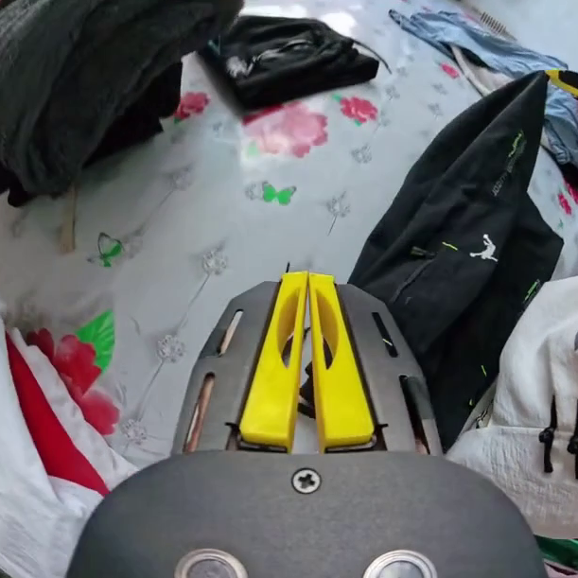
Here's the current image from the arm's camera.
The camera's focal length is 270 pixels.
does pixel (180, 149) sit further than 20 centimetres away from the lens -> yep
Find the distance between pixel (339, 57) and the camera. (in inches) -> Depth: 15.1 inches.
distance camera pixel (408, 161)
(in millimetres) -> Approximately 397 millimetres.
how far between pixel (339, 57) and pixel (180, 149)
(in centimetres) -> Straight line: 34.8 centimetres.
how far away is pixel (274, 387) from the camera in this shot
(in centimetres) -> 7.3 centimetres from the camera.
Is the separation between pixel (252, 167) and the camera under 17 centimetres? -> nope
